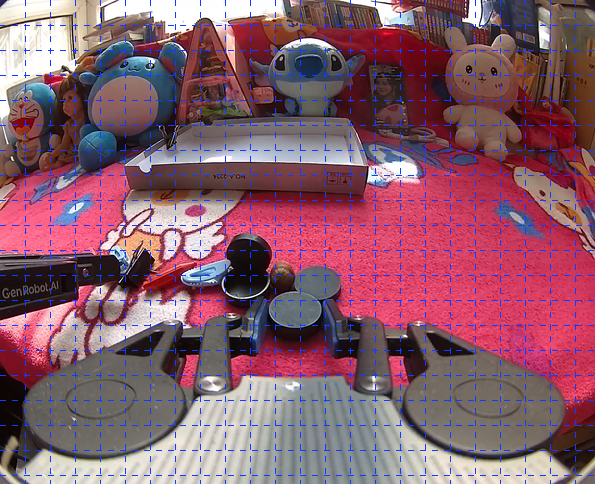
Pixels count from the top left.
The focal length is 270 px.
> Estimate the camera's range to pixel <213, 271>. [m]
Roughly 0.197 meters
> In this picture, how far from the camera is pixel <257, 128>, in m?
Roughly 0.483 meters
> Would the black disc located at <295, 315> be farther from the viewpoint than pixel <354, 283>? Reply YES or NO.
NO
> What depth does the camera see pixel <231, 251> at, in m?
Roughly 0.193 meters
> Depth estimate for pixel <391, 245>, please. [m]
Roughly 0.234 meters
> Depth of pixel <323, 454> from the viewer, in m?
Roughly 0.037 meters
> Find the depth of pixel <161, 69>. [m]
Roughly 0.444 meters
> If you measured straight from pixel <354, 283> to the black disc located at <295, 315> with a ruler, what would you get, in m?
Roughly 0.070 meters
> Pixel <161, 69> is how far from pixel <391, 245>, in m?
Roughly 0.542 meters
